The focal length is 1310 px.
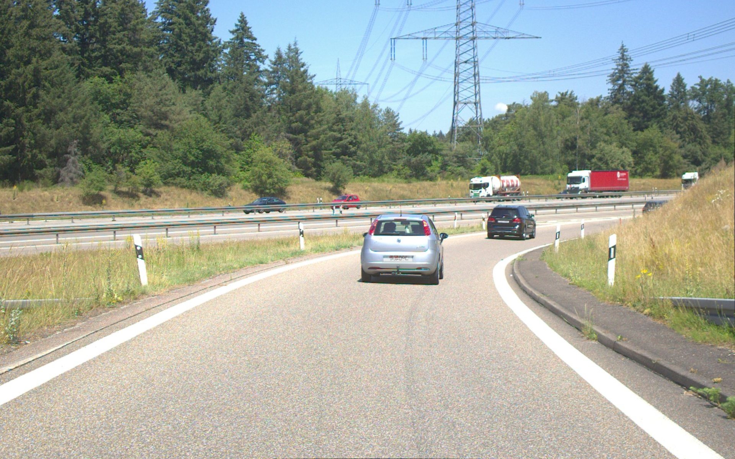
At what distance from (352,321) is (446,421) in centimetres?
846

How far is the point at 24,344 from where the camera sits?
47.9ft

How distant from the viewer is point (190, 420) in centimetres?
960

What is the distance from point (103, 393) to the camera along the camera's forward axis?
1093 centimetres

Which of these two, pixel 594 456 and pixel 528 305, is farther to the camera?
pixel 528 305

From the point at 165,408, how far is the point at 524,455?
3.14 metres

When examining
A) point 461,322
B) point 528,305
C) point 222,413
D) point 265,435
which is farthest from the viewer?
point 528,305

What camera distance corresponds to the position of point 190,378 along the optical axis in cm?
1199

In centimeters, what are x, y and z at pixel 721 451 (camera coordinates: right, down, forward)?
(238, 151, 877)

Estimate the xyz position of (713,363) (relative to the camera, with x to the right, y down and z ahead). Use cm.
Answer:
(337, 134, 1270)

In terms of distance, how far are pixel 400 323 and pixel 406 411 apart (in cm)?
784

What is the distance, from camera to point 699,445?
29.7ft

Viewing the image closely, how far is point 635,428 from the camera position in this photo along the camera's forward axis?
9654 mm

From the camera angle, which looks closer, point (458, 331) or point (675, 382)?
point (675, 382)

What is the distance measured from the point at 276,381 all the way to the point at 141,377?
48.4 inches

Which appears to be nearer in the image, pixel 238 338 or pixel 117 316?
pixel 238 338

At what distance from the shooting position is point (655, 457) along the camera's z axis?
848cm

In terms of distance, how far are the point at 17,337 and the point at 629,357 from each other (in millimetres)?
6773

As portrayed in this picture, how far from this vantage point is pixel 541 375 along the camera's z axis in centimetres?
1274

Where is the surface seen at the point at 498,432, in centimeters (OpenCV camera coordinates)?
(95, 148, 937)

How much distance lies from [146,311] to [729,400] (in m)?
10.5

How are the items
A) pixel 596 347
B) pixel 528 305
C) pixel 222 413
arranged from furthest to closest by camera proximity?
pixel 528 305 > pixel 596 347 > pixel 222 413

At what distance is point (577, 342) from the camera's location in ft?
52.6
